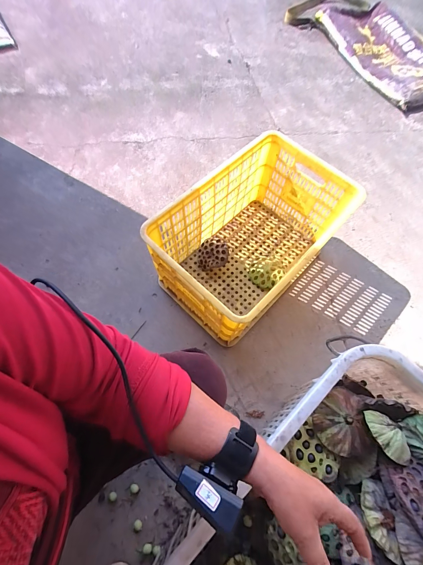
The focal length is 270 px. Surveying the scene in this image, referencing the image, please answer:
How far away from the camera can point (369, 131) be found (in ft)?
4.486

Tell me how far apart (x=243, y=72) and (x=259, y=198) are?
104.8cm

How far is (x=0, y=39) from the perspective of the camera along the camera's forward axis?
164.9cm

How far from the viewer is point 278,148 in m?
0.907

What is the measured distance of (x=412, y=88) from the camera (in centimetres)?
146.5

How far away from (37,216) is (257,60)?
170.9cm

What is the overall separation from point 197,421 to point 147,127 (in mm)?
1480

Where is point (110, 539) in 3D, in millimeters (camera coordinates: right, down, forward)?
(-255, 646, 684)

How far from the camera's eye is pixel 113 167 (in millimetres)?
1216

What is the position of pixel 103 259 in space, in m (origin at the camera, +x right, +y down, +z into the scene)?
(-0.407, -0.088, 1.025)

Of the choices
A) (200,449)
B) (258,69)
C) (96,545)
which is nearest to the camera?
(200,449)

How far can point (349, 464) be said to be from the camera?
533mm

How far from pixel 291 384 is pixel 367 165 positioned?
107.9 cm

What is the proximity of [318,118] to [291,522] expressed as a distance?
1.680m

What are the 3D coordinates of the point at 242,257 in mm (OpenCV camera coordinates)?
(116, -94, 1020)

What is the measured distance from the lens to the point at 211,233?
3.328ft

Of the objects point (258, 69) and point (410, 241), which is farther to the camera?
point (258, 69)

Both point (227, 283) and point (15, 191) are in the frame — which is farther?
point (15, 191)

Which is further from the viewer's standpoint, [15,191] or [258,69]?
[258,69]

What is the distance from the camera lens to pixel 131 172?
1.221 m

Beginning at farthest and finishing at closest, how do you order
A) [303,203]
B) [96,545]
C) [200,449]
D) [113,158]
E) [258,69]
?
1. [258,69]
2. [113,158]
3. [303,203]
4. [96,545]
5. [200,449]

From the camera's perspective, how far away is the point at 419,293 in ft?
3.286

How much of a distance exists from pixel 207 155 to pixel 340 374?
110.0cm
